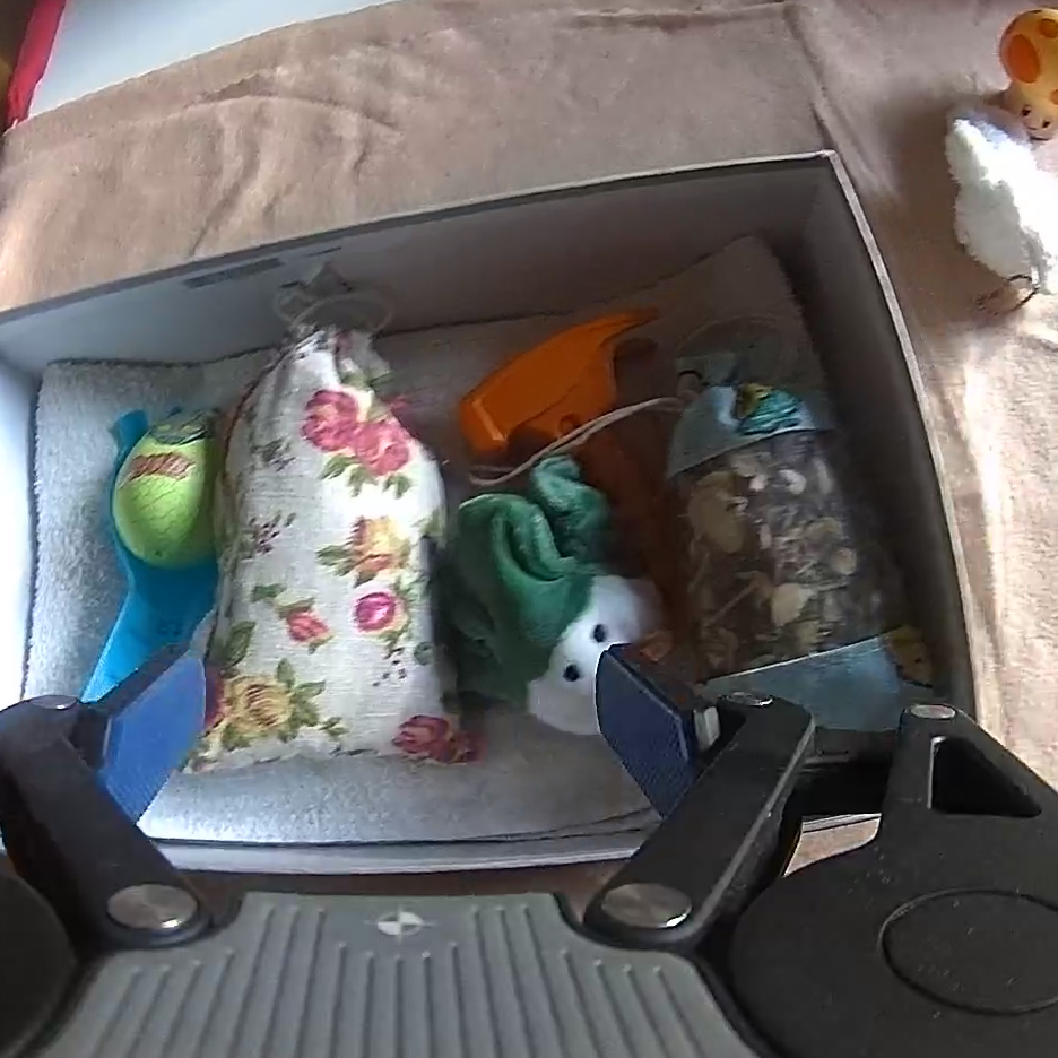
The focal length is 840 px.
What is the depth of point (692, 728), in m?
0.092
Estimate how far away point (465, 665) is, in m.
0.275
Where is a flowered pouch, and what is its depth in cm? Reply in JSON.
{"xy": [328, 543], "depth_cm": 25.9}
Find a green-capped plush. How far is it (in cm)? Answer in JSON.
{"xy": [535, 577], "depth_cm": 25.4}
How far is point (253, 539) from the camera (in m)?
0.261
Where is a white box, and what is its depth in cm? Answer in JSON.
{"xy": [891, 350], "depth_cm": 22.0}
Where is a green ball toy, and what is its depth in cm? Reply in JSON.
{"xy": [164, 500], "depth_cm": 29.2}
